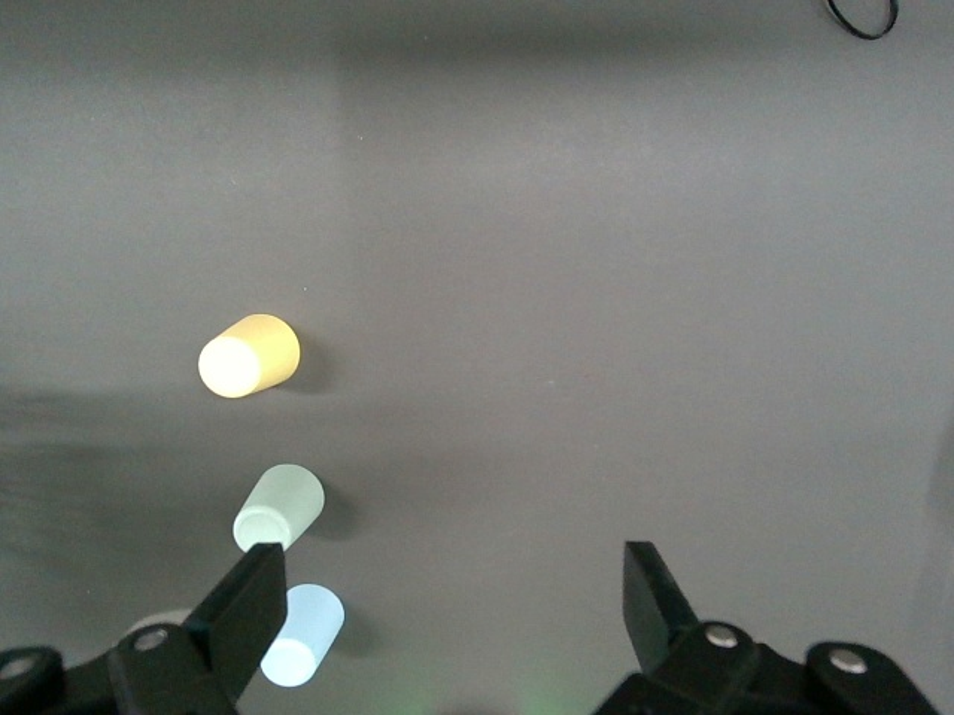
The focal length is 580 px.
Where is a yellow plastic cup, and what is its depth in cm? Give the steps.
Pixel: (257, 353)
Opposite edges: (202, 380), (294, 334)
Size in pixels = sqrt((294 - 202)^2 + (380 - 334)^2) = 103 px
True size ≈ 10.2 cm
Distance from the camera = focal length * true size / size in pixels = 580 * 10.2 / 103 = 57.4 cm
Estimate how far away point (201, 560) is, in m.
0.656
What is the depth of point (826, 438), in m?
0.618
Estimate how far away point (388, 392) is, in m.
0.610
